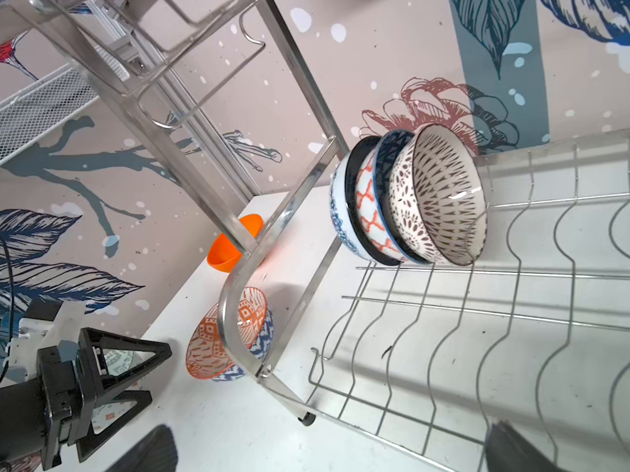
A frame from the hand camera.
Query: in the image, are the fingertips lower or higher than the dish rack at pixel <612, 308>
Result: lower
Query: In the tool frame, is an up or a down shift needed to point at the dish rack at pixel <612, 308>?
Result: down
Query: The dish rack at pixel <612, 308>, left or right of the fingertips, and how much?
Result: 21.9 centimetres right
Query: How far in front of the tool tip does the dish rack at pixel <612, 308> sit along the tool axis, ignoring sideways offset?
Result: 13.7 centimetres
